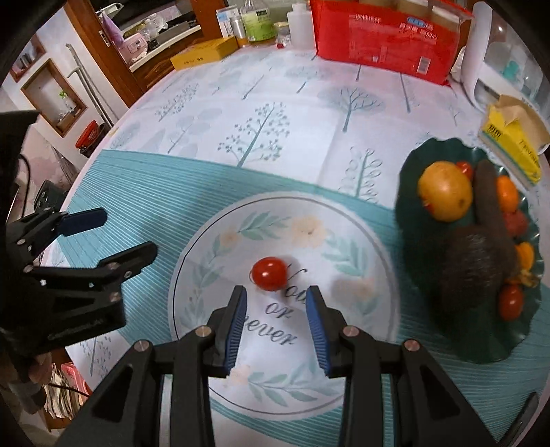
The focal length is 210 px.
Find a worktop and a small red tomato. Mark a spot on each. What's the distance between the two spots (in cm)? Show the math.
Worktop: at (275, 131), depth ≈ 23.0 cm
Small red tomato: at (269, 277), depth ≈ 14.7 cm
Difference in the image plane ≈ 15.6 cm
Depth difference = 23.0 − 14.7 = 8.3 cm
Straight-line distance = √(difference in the image plane² + depth difference²) = √(15.6² + 8.3²) = 17.7 cm
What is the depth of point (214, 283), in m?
0.17
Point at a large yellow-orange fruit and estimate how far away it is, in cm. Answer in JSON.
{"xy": [445, 191], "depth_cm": 12.1}
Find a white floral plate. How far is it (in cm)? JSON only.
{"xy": [206, 248], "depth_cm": 18.7}
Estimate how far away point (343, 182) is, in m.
0.19
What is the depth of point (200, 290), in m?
0.17
